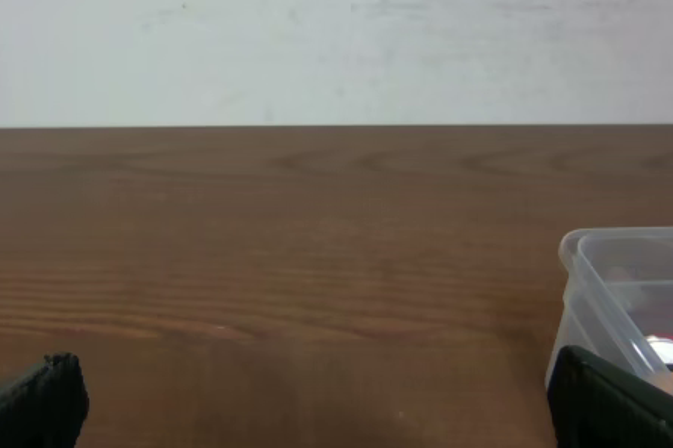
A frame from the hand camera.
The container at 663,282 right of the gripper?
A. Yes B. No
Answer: A
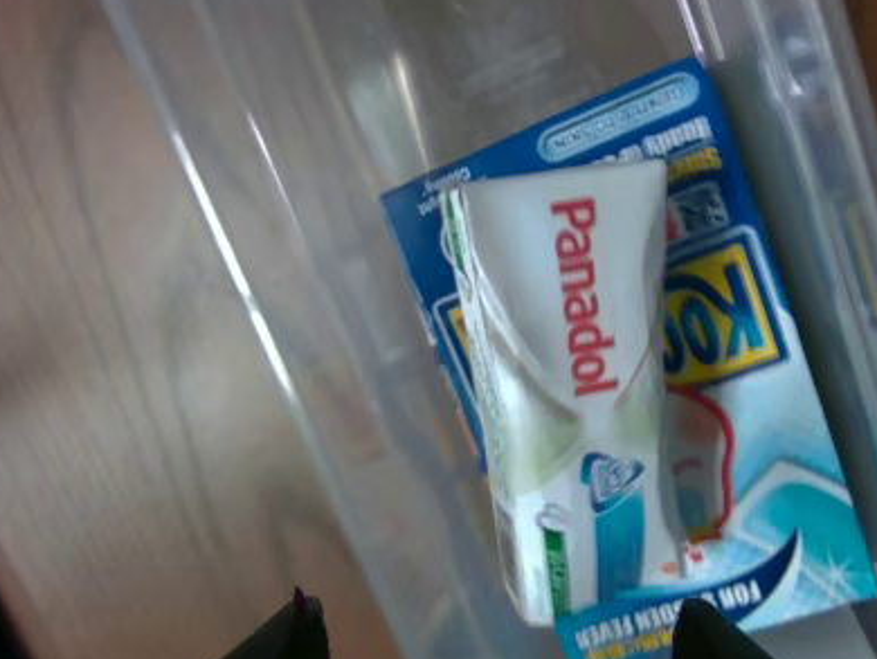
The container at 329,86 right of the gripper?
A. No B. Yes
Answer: A
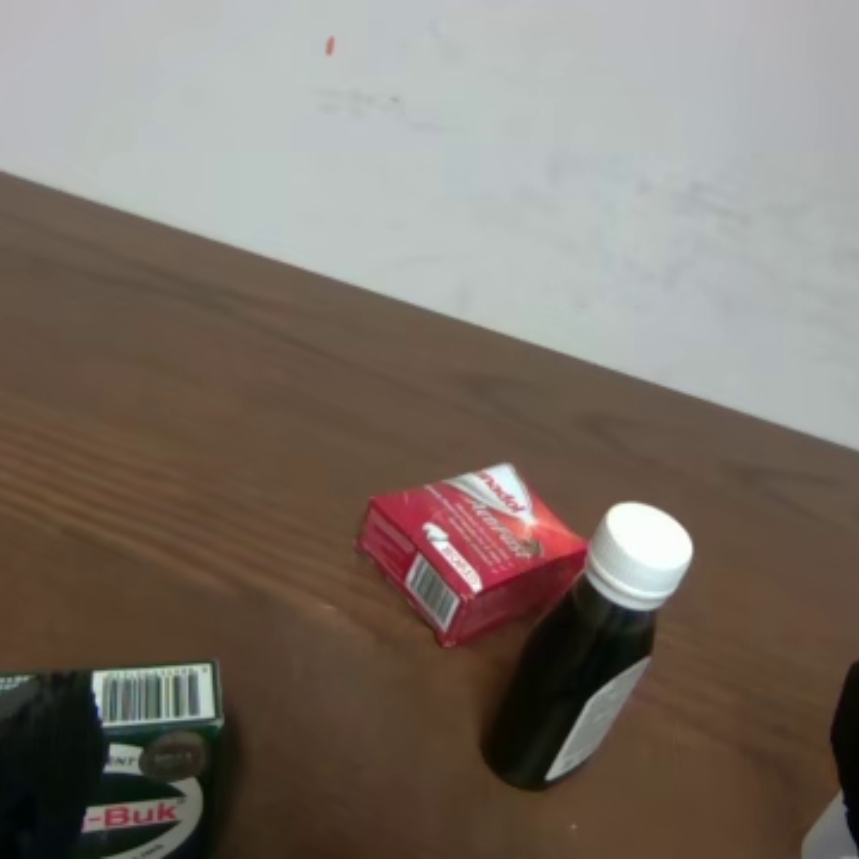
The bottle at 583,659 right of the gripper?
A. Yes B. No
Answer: A
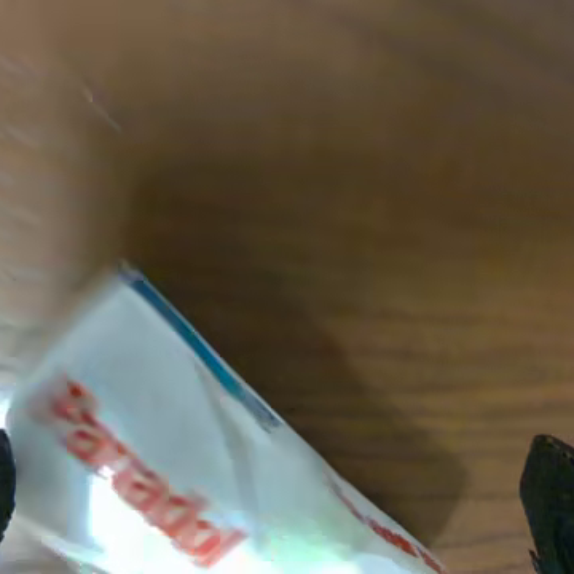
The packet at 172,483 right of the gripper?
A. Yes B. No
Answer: B
